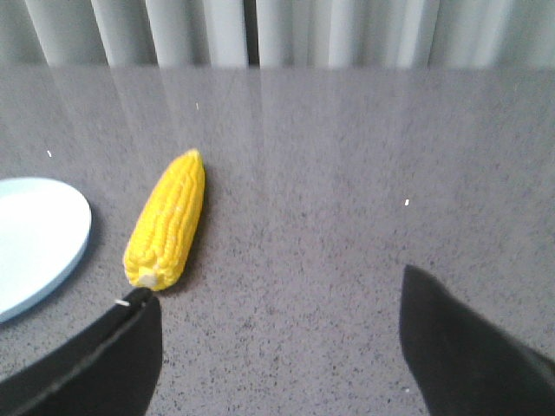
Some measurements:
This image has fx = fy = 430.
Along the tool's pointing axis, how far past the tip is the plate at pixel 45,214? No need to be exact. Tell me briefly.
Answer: It's 0.30 meters.
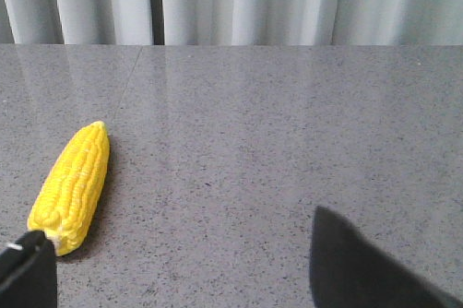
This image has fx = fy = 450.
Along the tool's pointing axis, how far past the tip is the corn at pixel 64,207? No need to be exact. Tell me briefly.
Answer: It's 0.22 meters.
